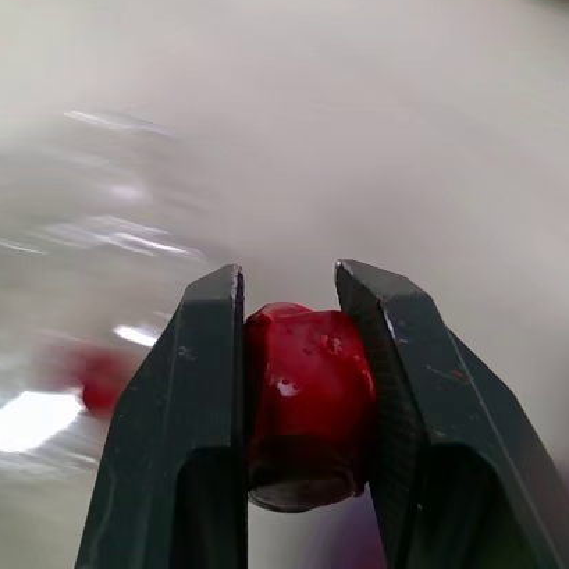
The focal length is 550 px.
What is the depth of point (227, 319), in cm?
7.2
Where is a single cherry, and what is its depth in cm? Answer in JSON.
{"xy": [309, 404], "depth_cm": 7.0}
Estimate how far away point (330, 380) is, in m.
0.071
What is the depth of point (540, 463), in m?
0.057
